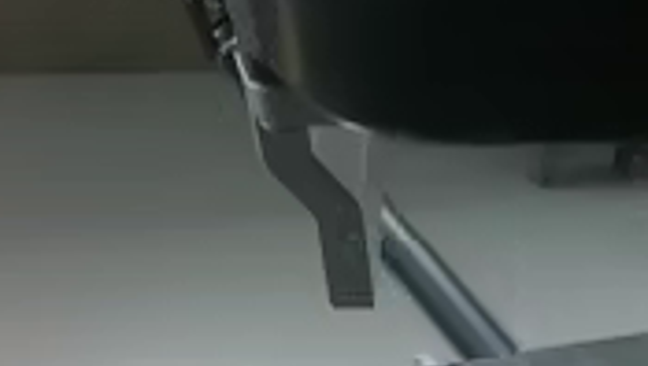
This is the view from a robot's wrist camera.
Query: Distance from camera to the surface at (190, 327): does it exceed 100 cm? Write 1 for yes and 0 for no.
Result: 1
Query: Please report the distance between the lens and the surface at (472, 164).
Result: I'd say 239 cm.
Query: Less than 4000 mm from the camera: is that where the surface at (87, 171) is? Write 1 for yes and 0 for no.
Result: 1
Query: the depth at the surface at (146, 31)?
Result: I'd estimate 259 cm.
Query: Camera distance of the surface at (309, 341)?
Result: Somewhere near 171 cm.
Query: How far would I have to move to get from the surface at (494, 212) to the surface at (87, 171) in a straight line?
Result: Approximately 77 cm.
